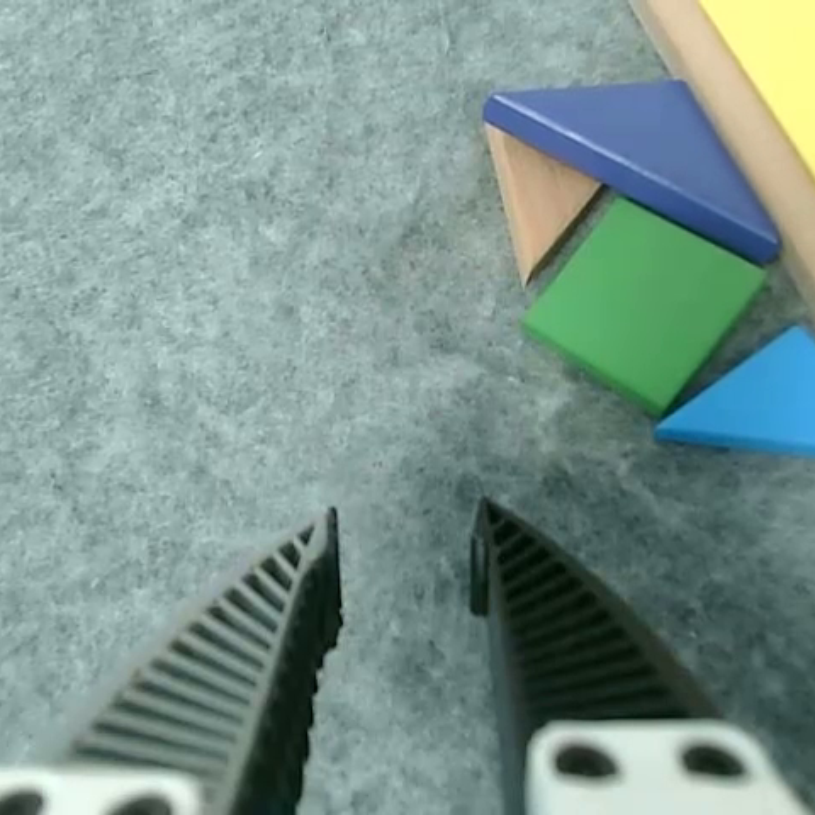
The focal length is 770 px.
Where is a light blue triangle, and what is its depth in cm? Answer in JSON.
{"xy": [798, 403], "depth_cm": 13.5}
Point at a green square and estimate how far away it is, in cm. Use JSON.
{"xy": [646, 303], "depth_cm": 14.8}
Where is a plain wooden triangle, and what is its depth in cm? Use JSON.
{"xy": [537, 197], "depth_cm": 16.3}
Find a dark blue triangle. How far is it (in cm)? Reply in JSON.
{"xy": [635, 146], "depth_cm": 15.6}
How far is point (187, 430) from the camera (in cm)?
17.1
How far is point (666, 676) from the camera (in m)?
0.086
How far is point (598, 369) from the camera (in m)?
0.147
